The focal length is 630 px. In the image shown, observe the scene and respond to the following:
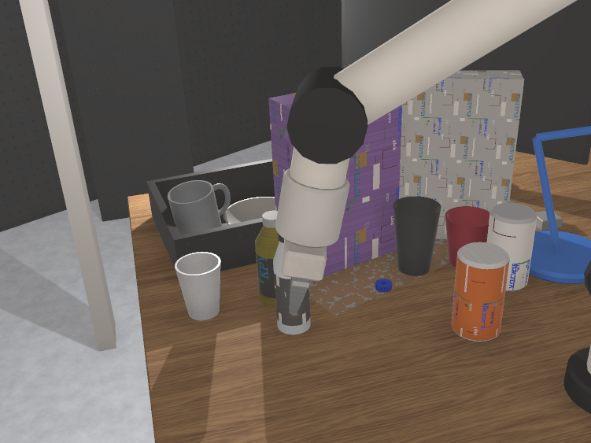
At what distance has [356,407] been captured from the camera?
753 millimetres

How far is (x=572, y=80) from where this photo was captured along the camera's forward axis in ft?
3.501

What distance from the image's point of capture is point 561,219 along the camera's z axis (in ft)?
3.674

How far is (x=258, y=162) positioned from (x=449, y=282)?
0.476m

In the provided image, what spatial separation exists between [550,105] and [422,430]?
26.01 inches

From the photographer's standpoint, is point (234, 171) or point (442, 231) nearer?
point (442, 231)

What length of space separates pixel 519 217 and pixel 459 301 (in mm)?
168

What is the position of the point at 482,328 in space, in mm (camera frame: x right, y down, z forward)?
(249, 142, 839)

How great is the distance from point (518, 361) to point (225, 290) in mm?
442

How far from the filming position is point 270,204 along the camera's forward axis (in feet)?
3.966

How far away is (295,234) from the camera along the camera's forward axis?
662 millimetres

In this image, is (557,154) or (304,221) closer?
(304,221)

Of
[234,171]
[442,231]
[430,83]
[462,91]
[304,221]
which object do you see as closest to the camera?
[430,83]

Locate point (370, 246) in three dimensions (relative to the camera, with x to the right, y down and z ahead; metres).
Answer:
(0.124, 0.042, 1.045)

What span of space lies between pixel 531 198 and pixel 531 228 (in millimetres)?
358

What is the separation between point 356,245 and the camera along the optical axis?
3.370ft

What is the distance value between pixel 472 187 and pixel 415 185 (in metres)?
0.093

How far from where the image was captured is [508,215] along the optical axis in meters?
0.914

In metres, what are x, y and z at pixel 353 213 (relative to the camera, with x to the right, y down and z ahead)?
(0.092, -0.012, 0.998)

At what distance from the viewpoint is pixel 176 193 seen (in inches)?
44.11

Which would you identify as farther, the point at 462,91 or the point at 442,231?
the point at 442,231

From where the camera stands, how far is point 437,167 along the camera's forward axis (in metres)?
1.051

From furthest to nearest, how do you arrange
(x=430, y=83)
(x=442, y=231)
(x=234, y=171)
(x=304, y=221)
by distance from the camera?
(x=234, y=171)
(x=442, y=231)
(x=304, y=221)
(x=430, y=83)
